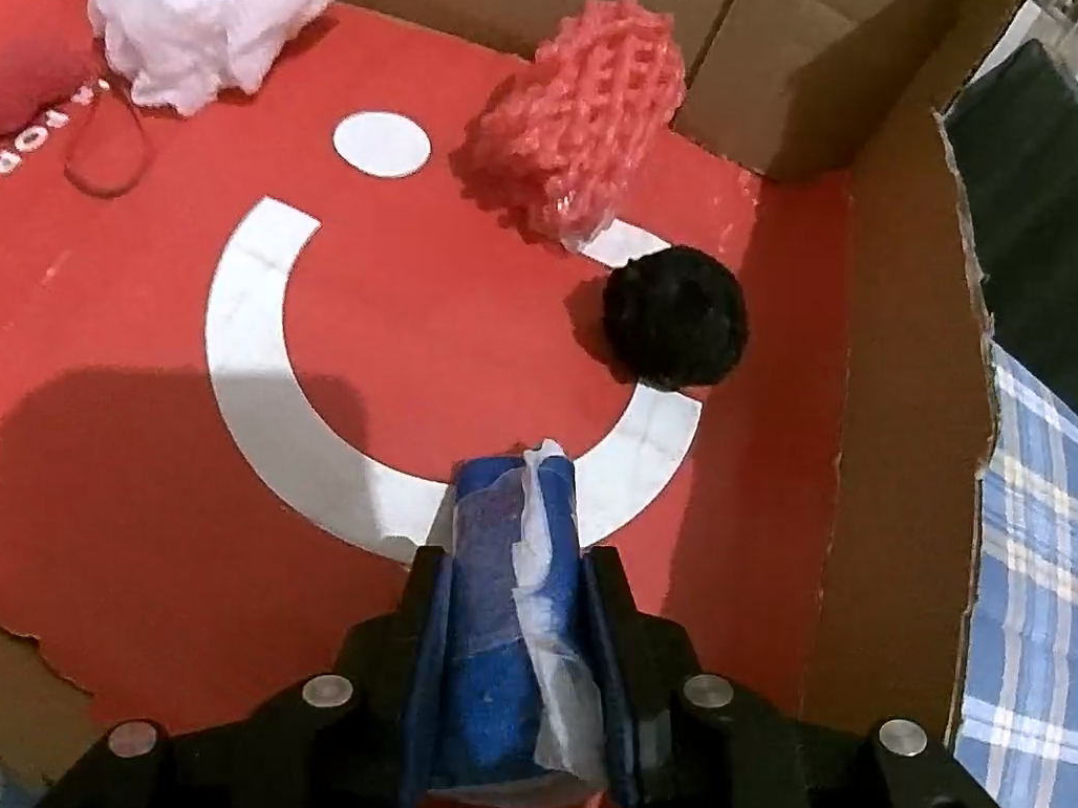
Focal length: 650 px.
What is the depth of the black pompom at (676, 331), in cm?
16.1
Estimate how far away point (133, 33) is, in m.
0.153
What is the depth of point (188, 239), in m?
0.160
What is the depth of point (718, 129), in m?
0.223
